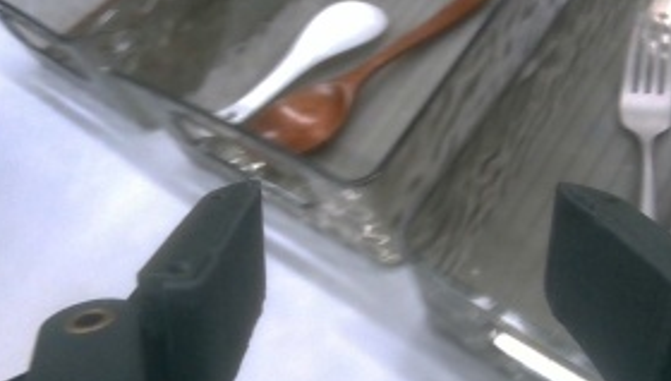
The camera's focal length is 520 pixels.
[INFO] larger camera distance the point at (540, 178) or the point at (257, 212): The point at (540, 178)
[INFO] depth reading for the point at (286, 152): 19 cm
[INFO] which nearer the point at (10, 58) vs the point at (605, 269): The point at (605, 269)
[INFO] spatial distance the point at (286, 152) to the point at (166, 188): 14 cm
